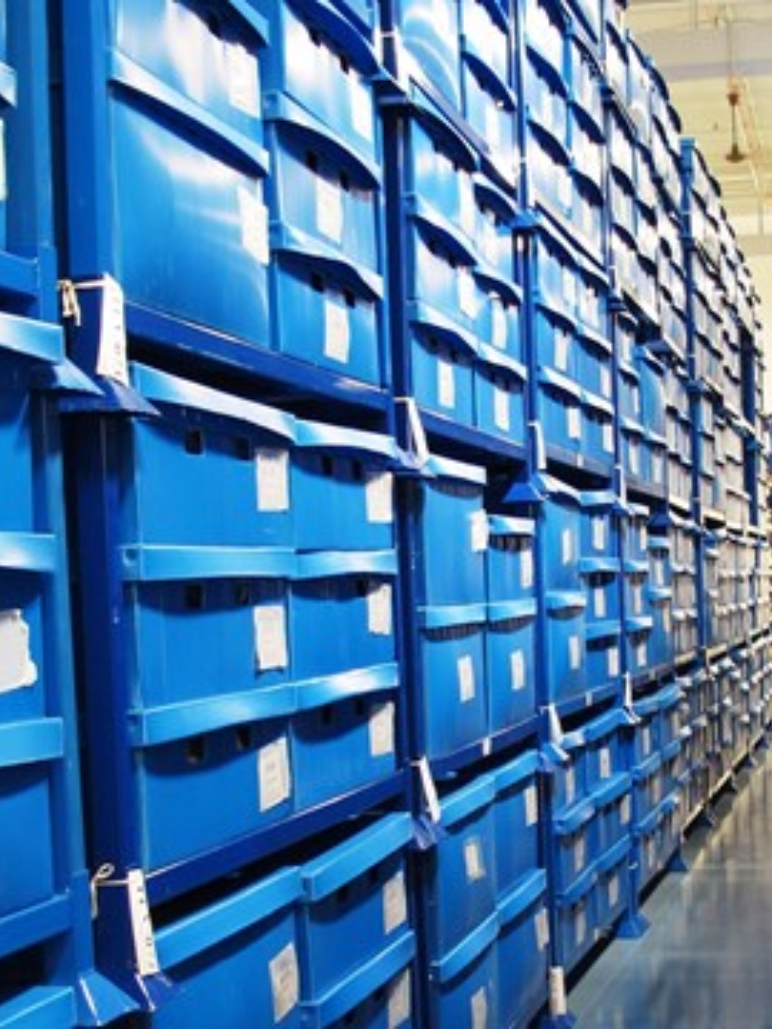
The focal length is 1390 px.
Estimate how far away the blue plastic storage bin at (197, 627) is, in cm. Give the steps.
Endpoints: (127, 633), (289, 633)
Actual size ≈ 25.0 cm
Size in the image = 289 − 127 = 162 px
Depth = focal length × actual size ÷ size in the image = 1390 × 25.0 ÷ 162 = 214.5 cm
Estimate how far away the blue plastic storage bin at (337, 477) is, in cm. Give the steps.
Endpoints: (341, 426), (341, 551)
Actual size ≈ 24.3 cm
Size in the image = 551 − 426 = 125 px
Depth = focal length × actual size ÷ size in the image = 1390 × 24.3 ÷ 125 = 270.2 cm
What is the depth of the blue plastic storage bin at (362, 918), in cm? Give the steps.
Endpoints: (408, 813), (308, 1000)
Actual size ≈ 40.6 cm
Size in the image = √((408 − 308)² + (1000 − 813)²) = 212 px
Depth = focal length × actual size ÷ size in the image = 1390 × 40.6 ÷ 212 = 266.2 cm
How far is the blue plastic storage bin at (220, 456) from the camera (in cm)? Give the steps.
Endpoints: (149, 366), (149, 545)
Actual size ≈ 27.6 cm
Size in the image = 545 − 366 = 179 px
Depth = focal length × actual size ÷ size in the image = 1390 × 27.6 ÷ 179 = 214.3 cm
